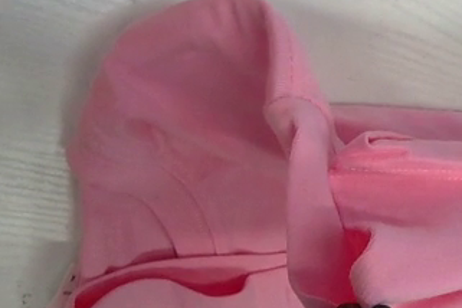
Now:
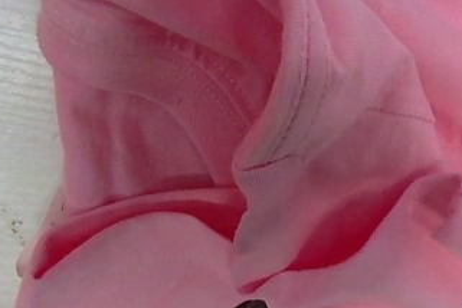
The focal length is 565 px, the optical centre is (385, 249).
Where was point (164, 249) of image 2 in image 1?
[146, 306]
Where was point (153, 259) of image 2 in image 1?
out of view
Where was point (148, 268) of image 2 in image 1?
out of view
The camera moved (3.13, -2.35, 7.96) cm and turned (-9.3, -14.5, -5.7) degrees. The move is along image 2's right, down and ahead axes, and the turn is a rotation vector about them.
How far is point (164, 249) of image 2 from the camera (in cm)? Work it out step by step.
In image 1: (146, 306)
Lens distortion: small
Corrected for the turn = (146, 306) rotated by (9.3, 14.5, 5.7) degrees = (302, 197)
Disparity in x = 302 - 164 = 138 px
Pixels from centre = 302 - 385 = -83 px
Depth = (focal length * move right - pixels from centre * move ahead) / disparity = (565 * 3.13 - (-83) * 7.96) / 138 = (1768.45 - (-660.68)) / 138 = 2429.13 / 138 = 17.6 cm
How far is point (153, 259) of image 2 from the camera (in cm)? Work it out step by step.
In image 1: out of view, so can't triangulate
Estimated depth ~ 17.8 cm
